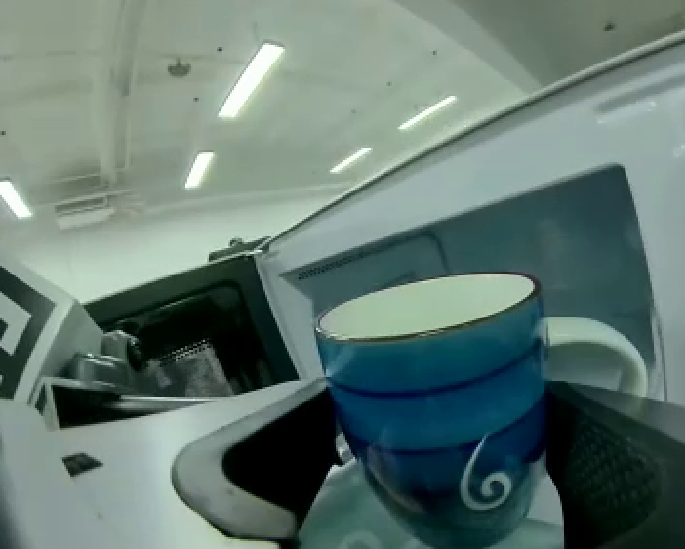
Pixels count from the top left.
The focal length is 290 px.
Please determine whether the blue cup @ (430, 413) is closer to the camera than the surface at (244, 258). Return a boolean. True
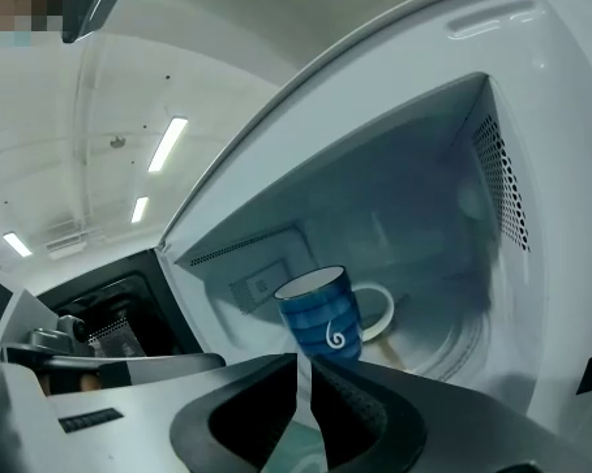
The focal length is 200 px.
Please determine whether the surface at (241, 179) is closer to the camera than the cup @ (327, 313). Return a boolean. True
